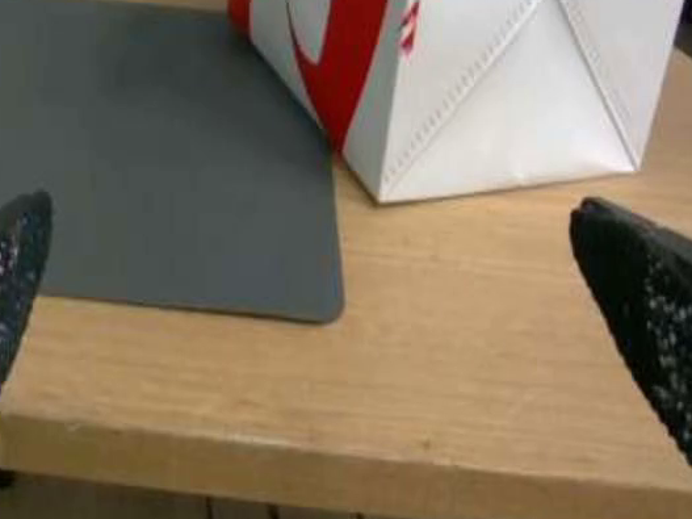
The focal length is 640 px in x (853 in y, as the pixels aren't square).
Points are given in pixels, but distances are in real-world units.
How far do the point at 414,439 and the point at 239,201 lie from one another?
155 millimetres

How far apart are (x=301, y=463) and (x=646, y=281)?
141 millimetres

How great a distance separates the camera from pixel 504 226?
1.183ft

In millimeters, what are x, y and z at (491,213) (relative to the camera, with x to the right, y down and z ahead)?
(79, -20, 369)

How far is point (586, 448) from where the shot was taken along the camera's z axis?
0.813 feet

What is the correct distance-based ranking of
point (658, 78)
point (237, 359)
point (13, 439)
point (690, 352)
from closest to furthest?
point (690, 352), point (13, 439), point (237, 359), point (658, 78)

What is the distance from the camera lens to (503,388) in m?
0.264

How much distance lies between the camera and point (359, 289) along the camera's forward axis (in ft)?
0.975

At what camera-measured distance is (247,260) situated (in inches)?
11.93

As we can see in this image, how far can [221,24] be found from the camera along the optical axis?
1.958ft

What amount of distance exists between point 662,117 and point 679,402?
477mm

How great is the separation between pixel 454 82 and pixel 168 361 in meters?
0.188

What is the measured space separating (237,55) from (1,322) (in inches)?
18.20

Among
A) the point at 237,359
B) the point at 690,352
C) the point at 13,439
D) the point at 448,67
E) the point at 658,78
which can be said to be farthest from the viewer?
the point at 658,78

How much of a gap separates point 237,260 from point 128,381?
82mm

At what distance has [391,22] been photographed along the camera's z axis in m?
0.323

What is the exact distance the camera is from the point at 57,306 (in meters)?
0.258

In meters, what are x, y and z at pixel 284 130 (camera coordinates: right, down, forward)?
(-0.043, -0.065, 0.427)

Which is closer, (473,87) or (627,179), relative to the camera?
(473,87)

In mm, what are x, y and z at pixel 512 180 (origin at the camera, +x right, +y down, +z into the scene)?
(96, -35, 391)

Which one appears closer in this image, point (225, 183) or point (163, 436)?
point (163, 436)

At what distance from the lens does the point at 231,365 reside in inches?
9.78

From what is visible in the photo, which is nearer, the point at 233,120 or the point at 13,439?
the point at 13,439
